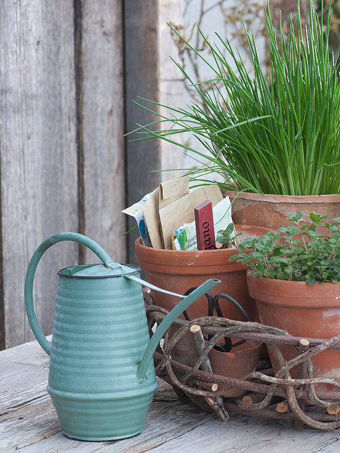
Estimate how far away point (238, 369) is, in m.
2.303
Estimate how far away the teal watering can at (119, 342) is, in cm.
224.0
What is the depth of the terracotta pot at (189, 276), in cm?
233.9
